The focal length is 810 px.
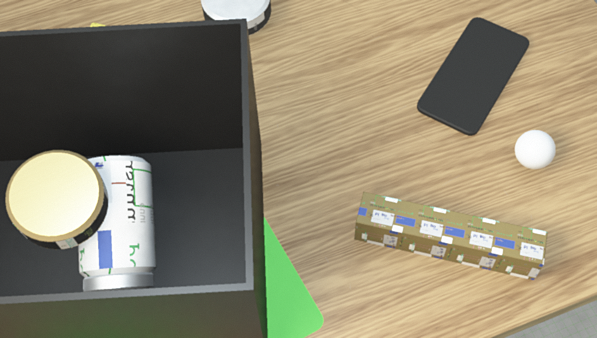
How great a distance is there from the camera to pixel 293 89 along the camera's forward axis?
0.959 m

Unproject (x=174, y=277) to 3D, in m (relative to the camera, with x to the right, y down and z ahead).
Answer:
(-0.129, 0.112, 0.842)

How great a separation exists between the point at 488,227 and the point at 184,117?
0.336 meters

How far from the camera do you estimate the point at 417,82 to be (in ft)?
3.150

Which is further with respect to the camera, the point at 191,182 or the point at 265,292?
the point at 191,182

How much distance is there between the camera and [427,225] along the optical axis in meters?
0.820

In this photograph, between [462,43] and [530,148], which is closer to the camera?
[530,148]

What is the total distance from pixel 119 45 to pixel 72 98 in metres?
0.103

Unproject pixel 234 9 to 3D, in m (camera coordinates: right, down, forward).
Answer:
(-0.078, -0.192, 0.976)

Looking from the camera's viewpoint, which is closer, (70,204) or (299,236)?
(70,204)

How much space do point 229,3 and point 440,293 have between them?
426 millimetres

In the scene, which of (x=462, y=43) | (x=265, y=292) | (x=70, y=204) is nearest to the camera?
(x=70, y=204)

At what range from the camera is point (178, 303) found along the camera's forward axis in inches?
24.47

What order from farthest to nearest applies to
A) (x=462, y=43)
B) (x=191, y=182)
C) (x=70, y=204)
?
1. (x=462, y=43)
2. (x=191, y=182)
3. (x=70, y=204)

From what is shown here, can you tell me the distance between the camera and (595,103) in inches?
37.03

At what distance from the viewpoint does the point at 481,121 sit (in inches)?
36.30

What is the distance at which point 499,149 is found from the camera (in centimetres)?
91.3

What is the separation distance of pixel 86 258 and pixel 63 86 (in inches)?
6.90

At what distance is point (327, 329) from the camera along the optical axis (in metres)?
0.814

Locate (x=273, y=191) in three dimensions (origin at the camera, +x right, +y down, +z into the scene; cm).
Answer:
(-2.8, 2.4, 89.3)

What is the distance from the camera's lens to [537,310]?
32.26 inches

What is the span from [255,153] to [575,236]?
1.171 ft

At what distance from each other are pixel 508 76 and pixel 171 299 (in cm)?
52.5
